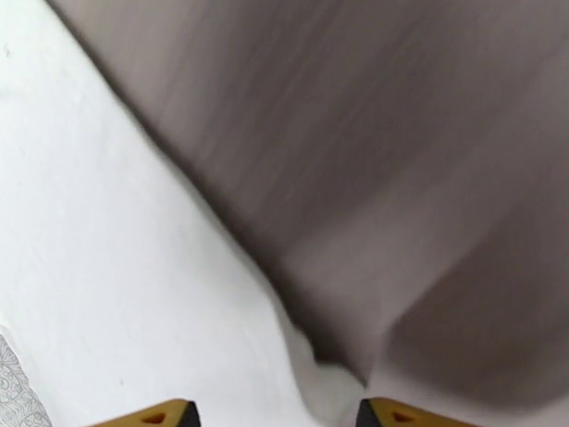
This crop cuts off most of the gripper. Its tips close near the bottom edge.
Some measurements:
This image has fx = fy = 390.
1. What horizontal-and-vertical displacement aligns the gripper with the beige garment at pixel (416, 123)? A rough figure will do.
right: 1 inch and up: 3 inches
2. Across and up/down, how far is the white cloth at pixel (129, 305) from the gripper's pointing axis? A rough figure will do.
left: 3 inches, then down: 1 inch
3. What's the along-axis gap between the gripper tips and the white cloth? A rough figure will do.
about 3 inches
